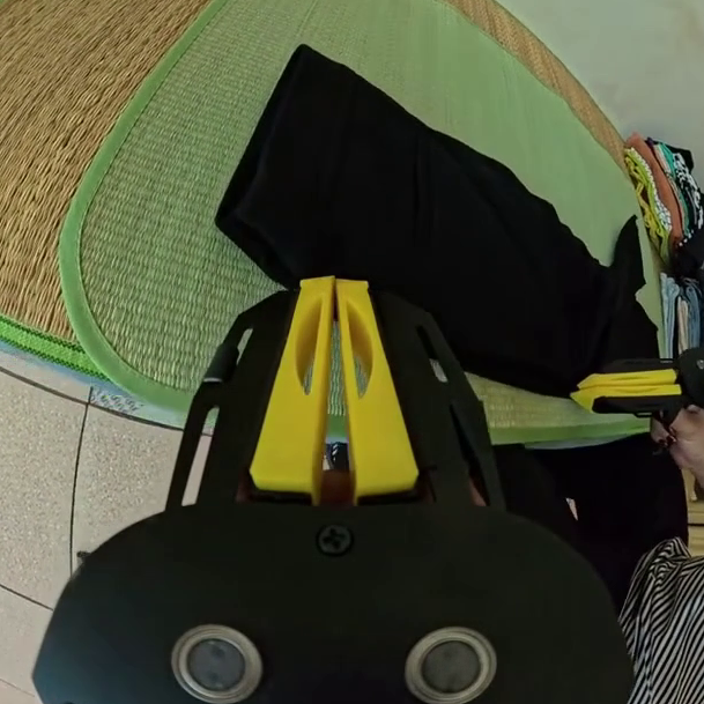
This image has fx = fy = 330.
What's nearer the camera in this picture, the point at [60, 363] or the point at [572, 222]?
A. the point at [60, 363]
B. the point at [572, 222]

A. the point at [60, 363]

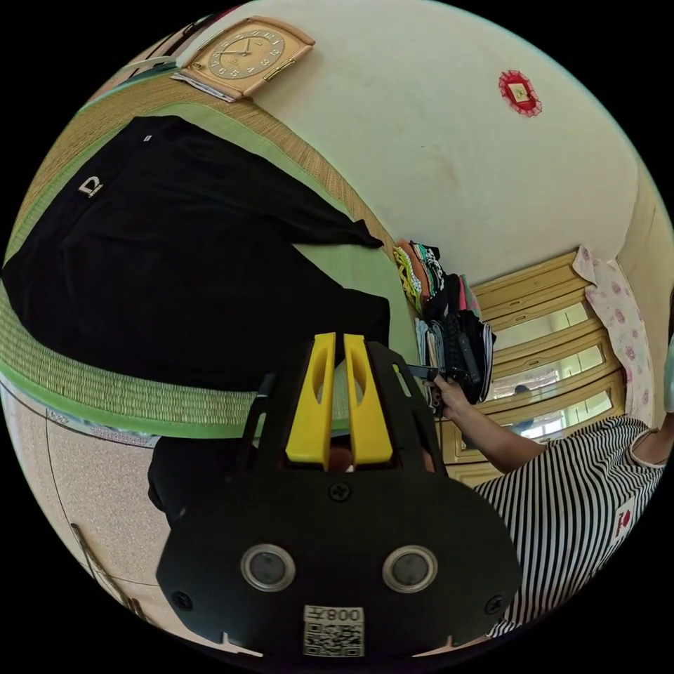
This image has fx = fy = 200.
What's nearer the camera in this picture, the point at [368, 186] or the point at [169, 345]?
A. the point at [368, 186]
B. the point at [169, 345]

B. the point at [169, 345]

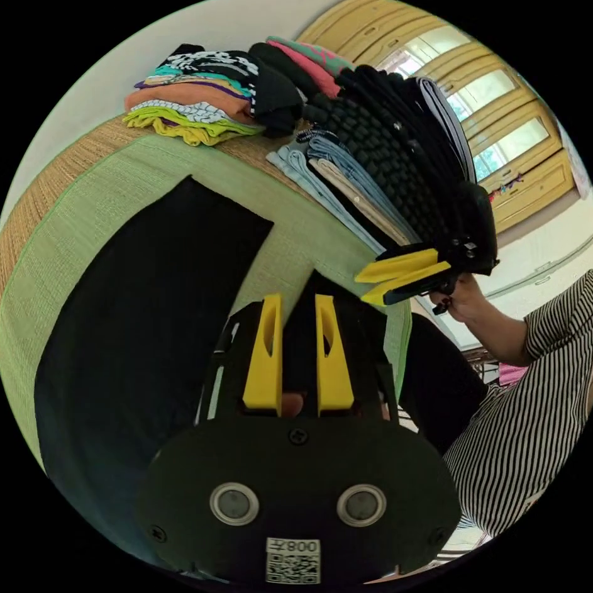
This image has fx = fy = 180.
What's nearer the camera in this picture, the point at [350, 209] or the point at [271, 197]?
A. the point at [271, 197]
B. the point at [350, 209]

A. the point at [271, 197]

